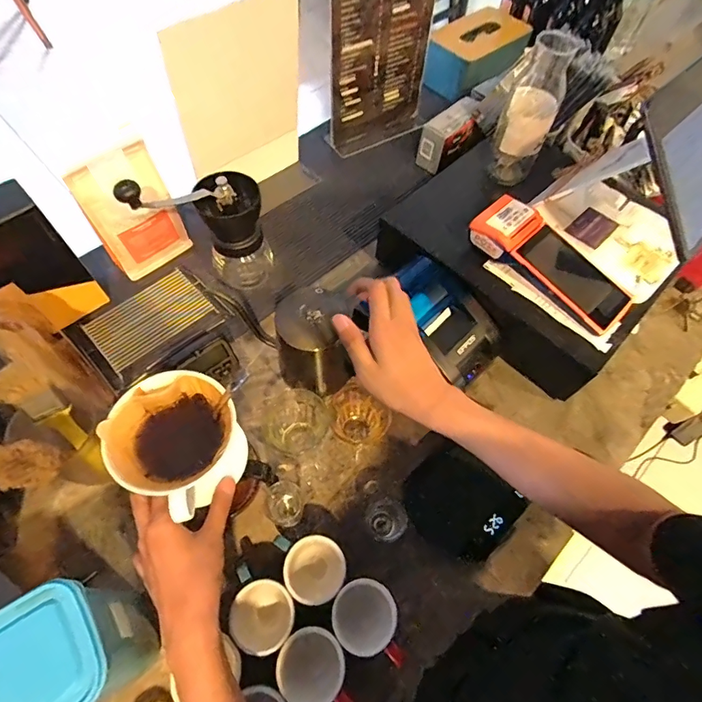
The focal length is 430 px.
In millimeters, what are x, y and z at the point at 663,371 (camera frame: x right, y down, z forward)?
(457, 30, 630)

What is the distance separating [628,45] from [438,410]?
1.17 metres

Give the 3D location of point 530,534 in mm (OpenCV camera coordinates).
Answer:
(217, 222, 524)

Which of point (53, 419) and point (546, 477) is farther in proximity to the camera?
point (53, 419)

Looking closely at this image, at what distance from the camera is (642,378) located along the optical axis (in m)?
0.62

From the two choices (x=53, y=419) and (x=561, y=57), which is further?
(x=561, y=57)

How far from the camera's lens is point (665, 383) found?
614mm

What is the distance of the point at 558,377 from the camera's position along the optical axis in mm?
577

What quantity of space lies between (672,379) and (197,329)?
0.69 metres

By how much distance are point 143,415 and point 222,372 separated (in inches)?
7.41

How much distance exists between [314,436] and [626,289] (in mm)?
447

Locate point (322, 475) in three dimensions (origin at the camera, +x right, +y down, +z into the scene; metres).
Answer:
(-0.036, 0.158, 0.549)

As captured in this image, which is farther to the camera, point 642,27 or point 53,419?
point 642,27

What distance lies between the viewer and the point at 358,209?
2.920ft

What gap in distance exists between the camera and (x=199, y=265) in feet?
2.38

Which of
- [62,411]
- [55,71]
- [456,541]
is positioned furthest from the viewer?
[55,71]

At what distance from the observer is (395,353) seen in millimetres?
416

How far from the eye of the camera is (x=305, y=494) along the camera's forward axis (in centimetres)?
53.6

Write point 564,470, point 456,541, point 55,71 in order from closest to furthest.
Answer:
point 564,470, point 456,541, point 55,71

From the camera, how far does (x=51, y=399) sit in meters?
0.45

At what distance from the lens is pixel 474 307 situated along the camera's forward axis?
0.57 metres

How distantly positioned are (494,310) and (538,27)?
2.270ft

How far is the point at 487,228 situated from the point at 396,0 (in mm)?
427
